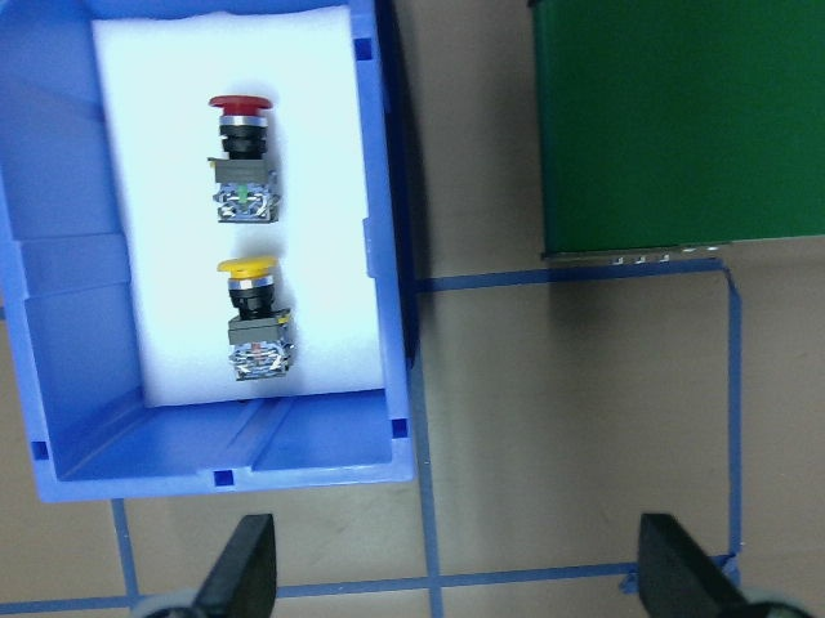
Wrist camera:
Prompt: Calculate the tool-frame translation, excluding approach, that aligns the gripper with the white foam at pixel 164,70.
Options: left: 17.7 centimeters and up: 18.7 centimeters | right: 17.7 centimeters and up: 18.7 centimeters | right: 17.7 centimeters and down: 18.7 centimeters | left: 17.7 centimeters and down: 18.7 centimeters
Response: left: 17.7 centimeters and up: 18.7 centimeters

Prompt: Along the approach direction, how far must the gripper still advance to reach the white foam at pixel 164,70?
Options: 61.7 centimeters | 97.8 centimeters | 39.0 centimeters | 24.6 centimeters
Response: 24.6 centimeters

